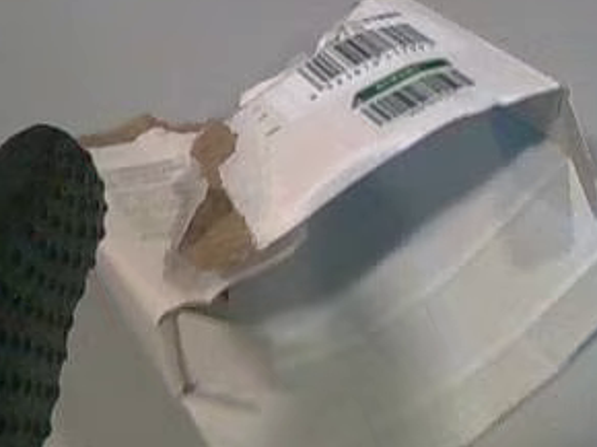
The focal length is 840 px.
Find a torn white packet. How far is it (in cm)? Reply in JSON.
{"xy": [365, 227], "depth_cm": 17.4}
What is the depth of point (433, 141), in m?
0.177
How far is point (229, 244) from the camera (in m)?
0.161
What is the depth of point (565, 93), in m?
0.179
